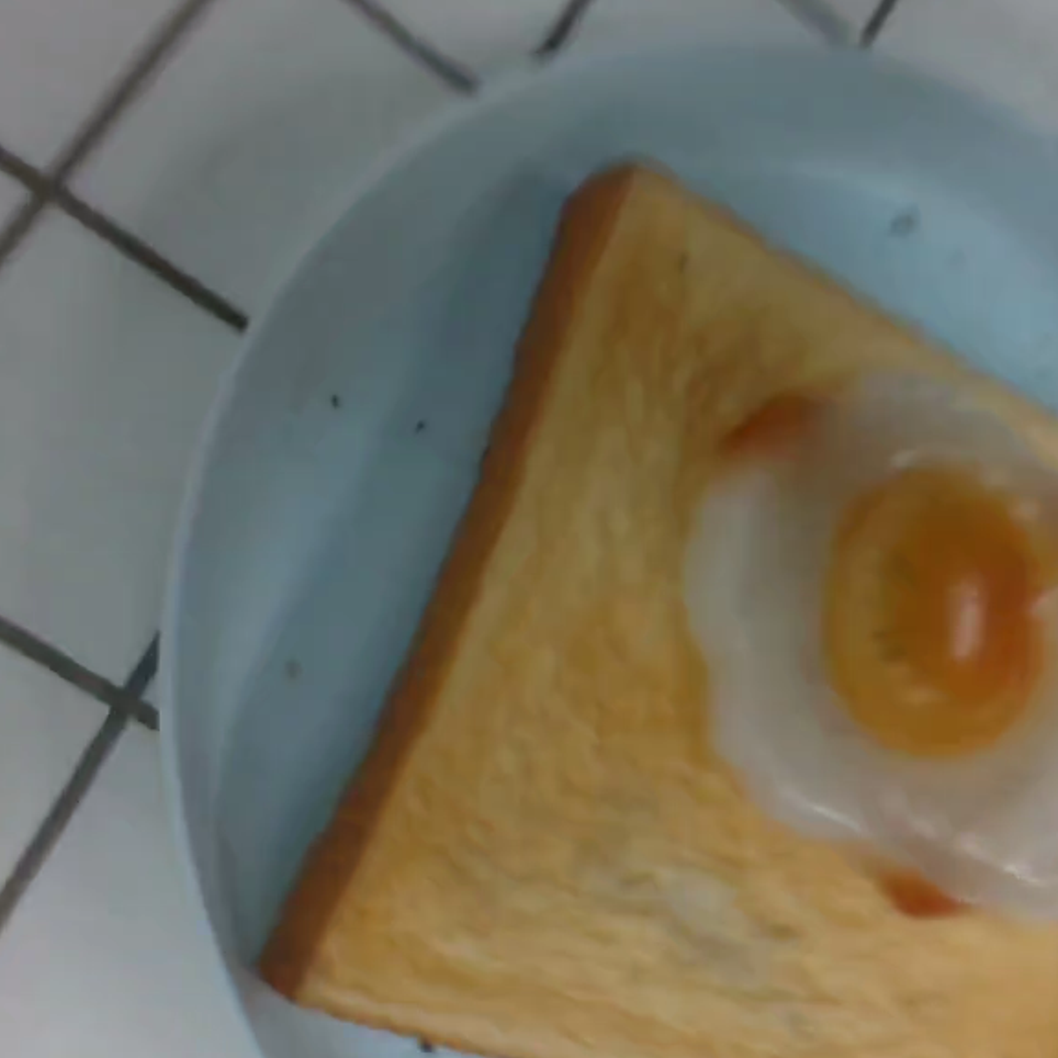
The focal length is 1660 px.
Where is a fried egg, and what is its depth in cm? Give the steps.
Position in the image: (930, 722)
Edges: (867, 381), (961, 903)
Size in pixels = √((961 − 867)² + (903 − 381)²) = 530 px
Physical size ≈ 7.5 cm
Depth = focal length × physical size ÷ size in pixels = 1660 × 7.5 ÷ 530 = 23.5 cm
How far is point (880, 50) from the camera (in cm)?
27.3
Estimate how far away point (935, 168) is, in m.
0.26
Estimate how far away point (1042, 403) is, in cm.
27.8
